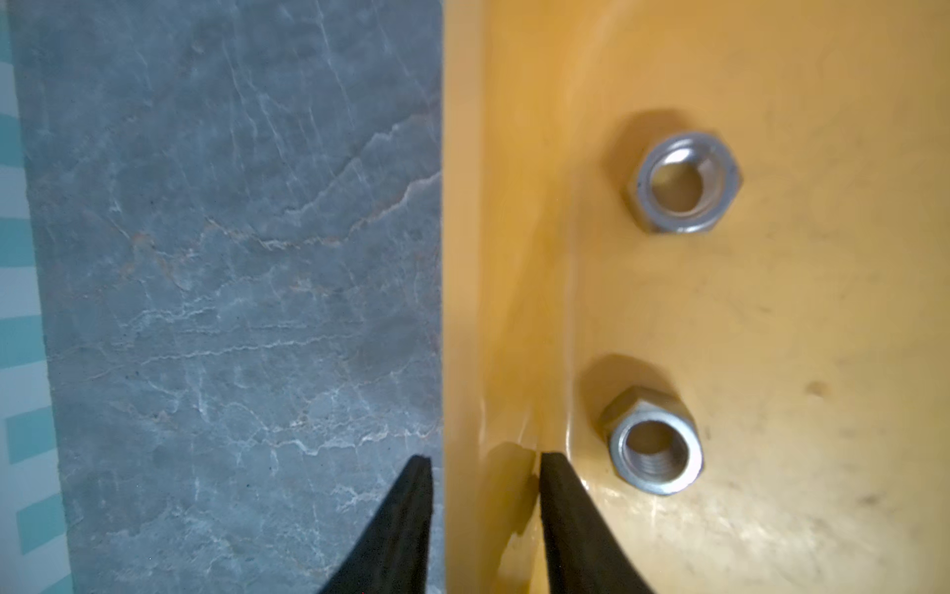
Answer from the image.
(1) If you want to line up with the domed silver nut at pixel (648, 421), is it a left or a right move?
A. right B. left
Solution: A
(2) Approach-axis distance from fingertips to the domed silver nut at pixel (648, 421), please.
Solution: 1 centimetre.
